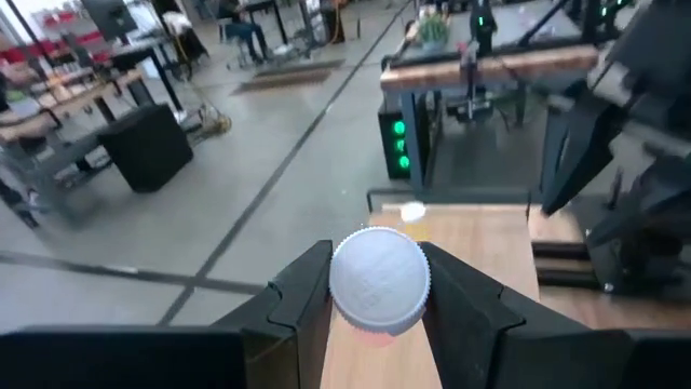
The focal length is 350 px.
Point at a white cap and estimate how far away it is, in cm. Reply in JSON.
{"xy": [380, 280], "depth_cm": 9.0}
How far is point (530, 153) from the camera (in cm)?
211.9
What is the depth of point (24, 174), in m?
2.596
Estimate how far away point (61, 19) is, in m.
3.136
